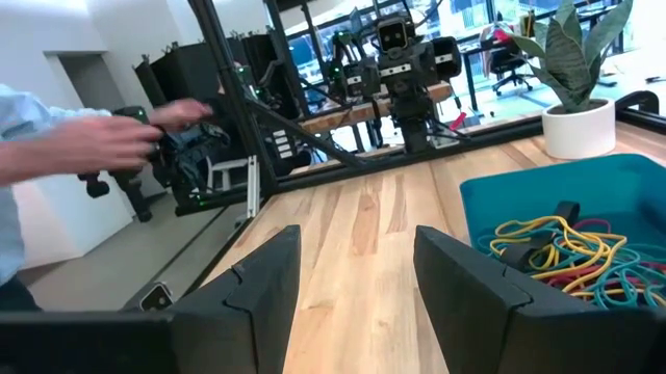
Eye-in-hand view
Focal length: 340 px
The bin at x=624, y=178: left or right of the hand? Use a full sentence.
Relative to my fingers, the bin at x=624, y=178 is on my right.
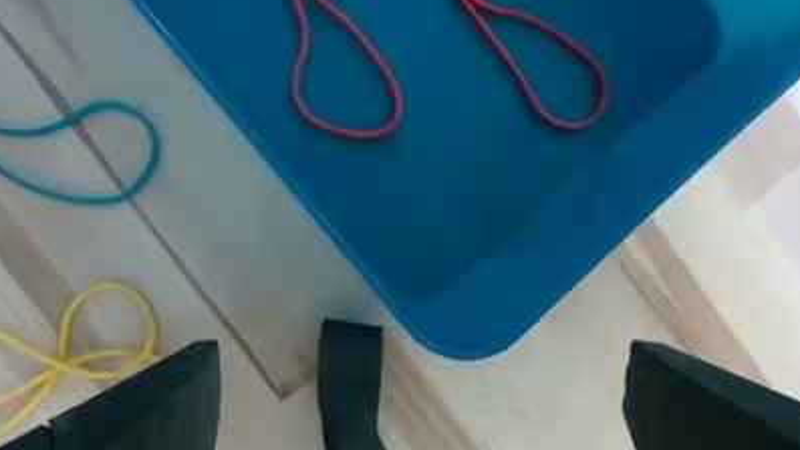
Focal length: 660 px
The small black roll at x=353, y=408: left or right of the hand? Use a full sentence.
Relative to my fingers, the small black roll at x=353, y=408 is on my left.
